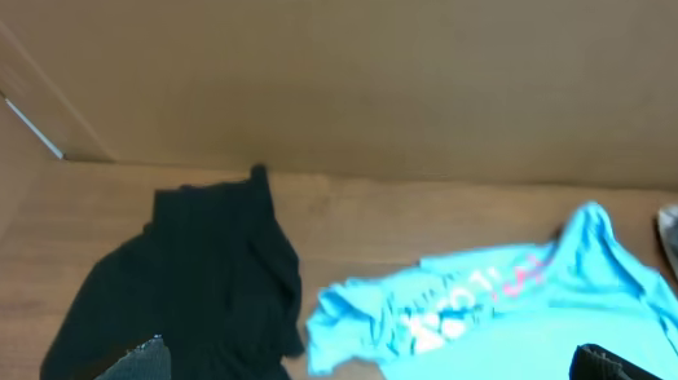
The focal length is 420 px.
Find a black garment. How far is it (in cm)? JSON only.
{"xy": [196, 285], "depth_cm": 60.4}
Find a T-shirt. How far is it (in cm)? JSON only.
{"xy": [471, 325], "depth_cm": 59.7}
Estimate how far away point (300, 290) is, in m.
0.610
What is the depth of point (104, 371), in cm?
7.4
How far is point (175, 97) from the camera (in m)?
0.590
